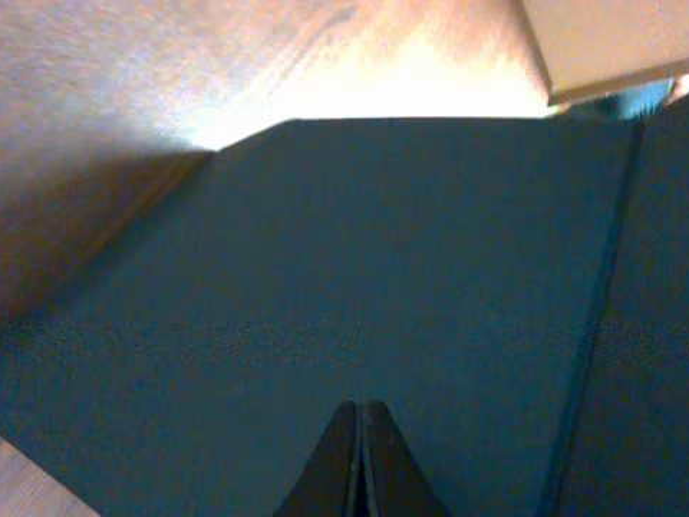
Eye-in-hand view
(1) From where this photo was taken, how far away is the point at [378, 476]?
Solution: ~6.3cm
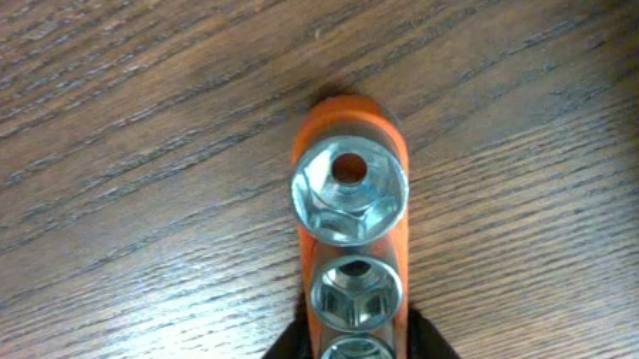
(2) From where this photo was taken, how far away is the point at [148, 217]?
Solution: ~8.9cm
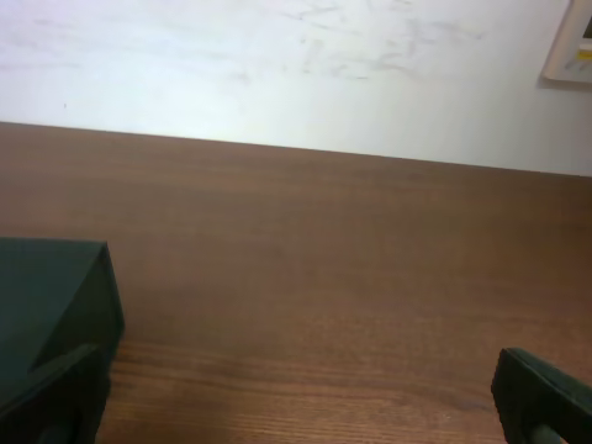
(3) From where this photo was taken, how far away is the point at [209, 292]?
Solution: ~34.5cm
